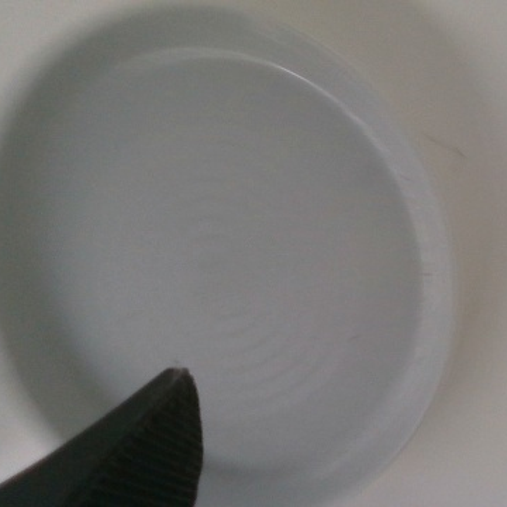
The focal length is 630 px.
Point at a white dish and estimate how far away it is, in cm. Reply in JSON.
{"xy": [217, 240], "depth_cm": 23.4}
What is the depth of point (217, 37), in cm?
22.5
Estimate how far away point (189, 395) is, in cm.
11.3
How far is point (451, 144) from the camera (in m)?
0.212
